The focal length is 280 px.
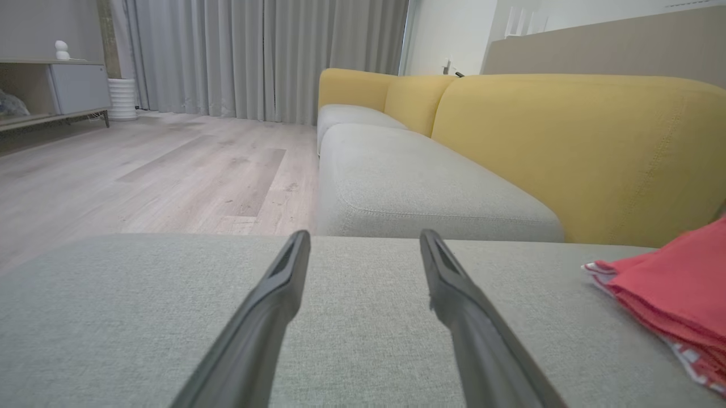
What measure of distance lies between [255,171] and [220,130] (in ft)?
4.053

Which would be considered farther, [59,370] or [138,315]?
[138,315]

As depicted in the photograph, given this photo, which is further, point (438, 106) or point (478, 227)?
point (438, 106)

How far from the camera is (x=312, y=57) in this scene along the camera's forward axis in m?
3.078

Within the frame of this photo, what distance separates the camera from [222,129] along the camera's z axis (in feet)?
8.434

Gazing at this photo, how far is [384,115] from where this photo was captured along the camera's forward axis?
210.1 cm

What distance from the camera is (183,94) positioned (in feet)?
9.882

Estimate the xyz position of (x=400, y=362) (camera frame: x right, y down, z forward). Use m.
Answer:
(0.027, 0.104, 0.195)

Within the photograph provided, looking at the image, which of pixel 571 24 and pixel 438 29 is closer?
pixel 571 24

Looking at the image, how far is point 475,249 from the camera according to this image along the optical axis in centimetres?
38.1

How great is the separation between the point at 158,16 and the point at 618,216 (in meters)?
3.922

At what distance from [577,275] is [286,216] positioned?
40.90 inches

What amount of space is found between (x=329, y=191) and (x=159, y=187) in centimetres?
103.9

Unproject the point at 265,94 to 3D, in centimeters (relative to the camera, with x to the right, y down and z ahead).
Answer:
(-111.0, -139.8, 315.3)

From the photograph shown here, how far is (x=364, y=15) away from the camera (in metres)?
2.984

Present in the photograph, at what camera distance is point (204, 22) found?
2776 millimetres

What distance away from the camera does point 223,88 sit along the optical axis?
10.031 ft
